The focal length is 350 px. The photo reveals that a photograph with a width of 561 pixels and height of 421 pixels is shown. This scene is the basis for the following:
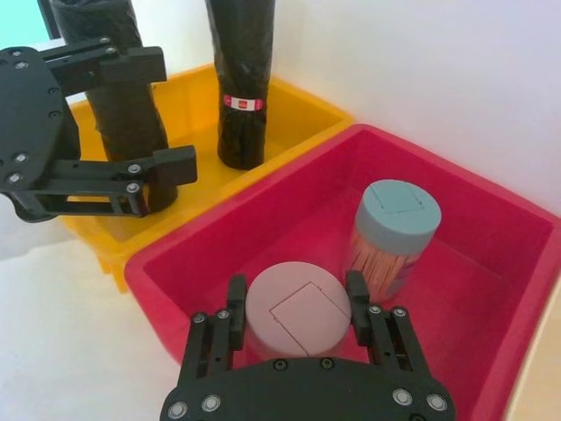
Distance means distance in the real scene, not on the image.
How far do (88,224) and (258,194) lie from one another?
0.103 metres

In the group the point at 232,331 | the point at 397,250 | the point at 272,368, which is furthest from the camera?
the point at 397,250

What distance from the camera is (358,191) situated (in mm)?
327

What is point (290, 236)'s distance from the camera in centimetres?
28.8

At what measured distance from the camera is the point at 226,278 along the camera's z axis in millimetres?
250

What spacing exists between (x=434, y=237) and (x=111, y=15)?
0.282 metres

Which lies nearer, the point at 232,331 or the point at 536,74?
the point at 232,331

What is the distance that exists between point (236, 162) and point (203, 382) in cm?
25.6

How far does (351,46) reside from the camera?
300 millimetres

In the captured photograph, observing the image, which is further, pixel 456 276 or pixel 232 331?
pixel 456 276

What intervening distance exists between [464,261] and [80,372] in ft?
0.938

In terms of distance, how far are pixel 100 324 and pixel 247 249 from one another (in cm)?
11.0

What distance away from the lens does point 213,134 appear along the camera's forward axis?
14.92 inches

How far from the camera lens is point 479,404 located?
0.148 meters

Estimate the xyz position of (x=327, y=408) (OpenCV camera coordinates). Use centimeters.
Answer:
(1.3, 5.5, 9.5)

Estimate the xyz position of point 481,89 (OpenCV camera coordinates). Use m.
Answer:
(0.150, -0.091, 0.257)

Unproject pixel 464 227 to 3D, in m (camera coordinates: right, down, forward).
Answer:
(0.144, 0.013, 0.271)

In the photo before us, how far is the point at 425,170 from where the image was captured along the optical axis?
0.272 m

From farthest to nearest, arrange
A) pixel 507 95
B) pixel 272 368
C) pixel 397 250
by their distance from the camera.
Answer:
pixel 507 95, pixel 397 250, pixel 272 368

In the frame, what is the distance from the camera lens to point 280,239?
28.2cm

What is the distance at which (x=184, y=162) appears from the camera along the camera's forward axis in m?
0.159

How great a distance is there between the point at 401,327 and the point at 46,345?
216mm

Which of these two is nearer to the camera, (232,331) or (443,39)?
(232,331)
